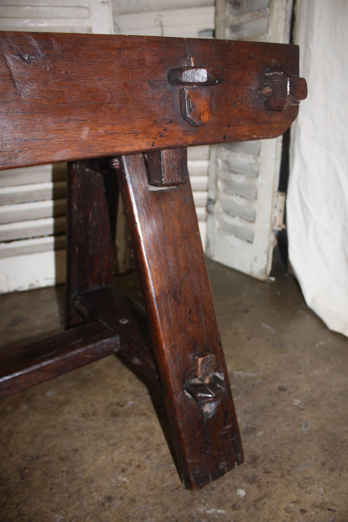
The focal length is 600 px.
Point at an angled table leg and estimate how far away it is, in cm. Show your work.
Position in the image: (182, 323)
Opposite edges: (140, 153), (216, 477)
Size in pixels = sqrt((216 - 140)^2 + (477 - 153)^2) = 333 px
Real size ≈ 54.0 cm
Depth = focal length * real size / size in pixels = 600 * 54.0 / 333 = 97.3 cm
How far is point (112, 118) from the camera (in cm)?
80.4
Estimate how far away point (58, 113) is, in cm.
76.8
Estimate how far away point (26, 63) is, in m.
0.738
